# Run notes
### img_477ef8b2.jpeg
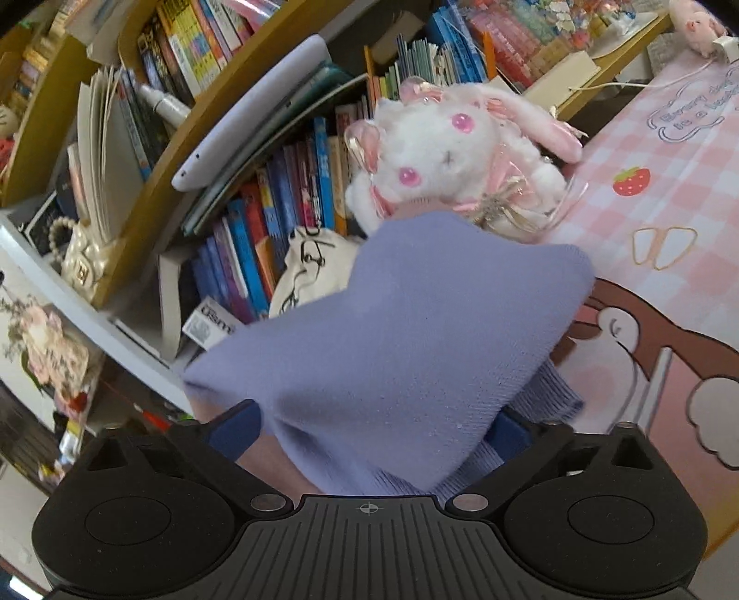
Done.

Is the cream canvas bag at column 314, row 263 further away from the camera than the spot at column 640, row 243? Yep.
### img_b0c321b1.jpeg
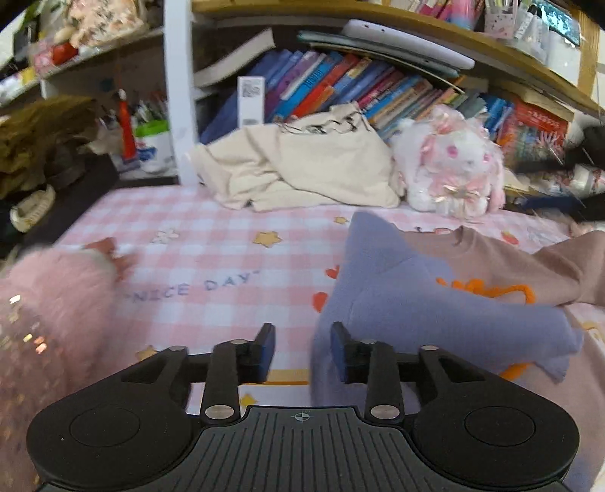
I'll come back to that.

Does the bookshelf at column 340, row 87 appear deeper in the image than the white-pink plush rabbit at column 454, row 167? Yep.
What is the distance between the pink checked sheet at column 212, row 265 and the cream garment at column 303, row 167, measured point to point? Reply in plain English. My estimate is 21.0 centimeters.
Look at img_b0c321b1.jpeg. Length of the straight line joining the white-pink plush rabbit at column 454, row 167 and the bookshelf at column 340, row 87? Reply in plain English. Around 24.1 centimeters.
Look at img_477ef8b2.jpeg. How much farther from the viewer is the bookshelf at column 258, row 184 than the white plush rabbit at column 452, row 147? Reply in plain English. 16.5 centimeters behind.
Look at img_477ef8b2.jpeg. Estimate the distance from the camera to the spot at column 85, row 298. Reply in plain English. I'd say 37.9 centimeters.
